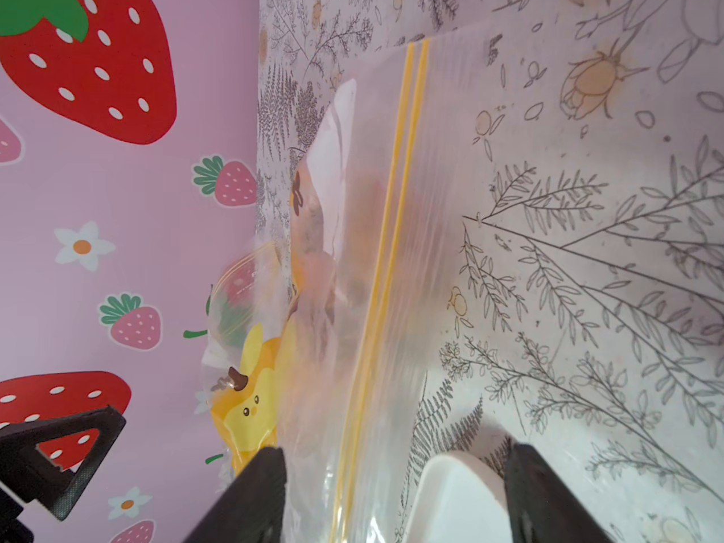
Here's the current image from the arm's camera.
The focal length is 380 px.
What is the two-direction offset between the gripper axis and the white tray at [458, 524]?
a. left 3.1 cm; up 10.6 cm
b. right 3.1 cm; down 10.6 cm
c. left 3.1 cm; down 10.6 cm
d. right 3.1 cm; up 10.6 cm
b
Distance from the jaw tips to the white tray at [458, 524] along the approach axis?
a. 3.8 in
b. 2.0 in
b
